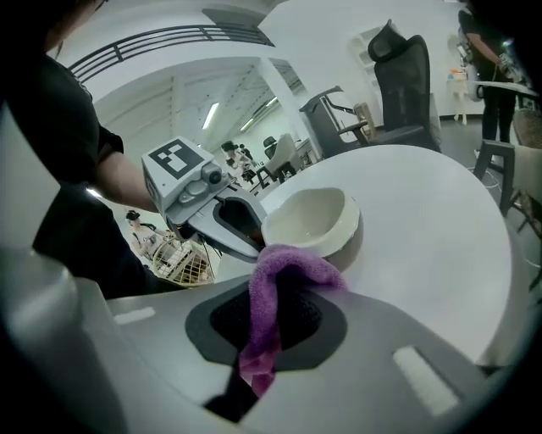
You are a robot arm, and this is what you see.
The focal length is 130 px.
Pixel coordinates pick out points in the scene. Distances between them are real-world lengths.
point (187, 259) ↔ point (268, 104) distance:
4.64 m
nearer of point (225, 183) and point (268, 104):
point (225, 183)
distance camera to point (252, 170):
2.28 m
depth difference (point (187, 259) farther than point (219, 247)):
1.01 m
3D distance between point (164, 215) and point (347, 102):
2.38 m
